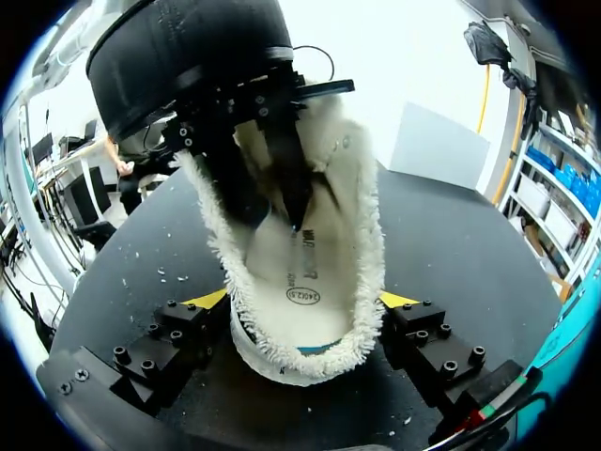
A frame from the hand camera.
Question: distance from camera to the spot at (403,161)?
[A] 526 millimeters [B] 336 millimeters
Answer: B

Question: please estimate depth for the shoe @ (362,244)
[A] 45 millimeters [B] 90 millimeters [C] 359 millimeters [D] 180 millimeters
Answer: B

Question: What's farther from the viewpoint: the spot at (415,260) or the spot at (260,267)?
[A] the spot at (260,267) [B] the spot at (415,260)
Answer: B

